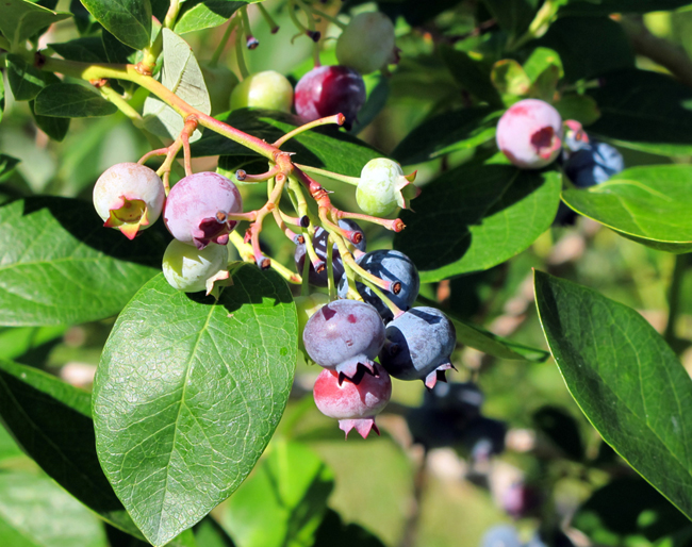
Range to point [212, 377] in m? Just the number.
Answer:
0.174
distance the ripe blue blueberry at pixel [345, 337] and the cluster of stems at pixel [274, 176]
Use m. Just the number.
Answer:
0.033
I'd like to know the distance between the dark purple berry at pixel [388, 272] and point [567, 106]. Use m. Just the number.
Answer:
0.100
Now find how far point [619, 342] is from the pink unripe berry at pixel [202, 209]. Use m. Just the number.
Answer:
0.105
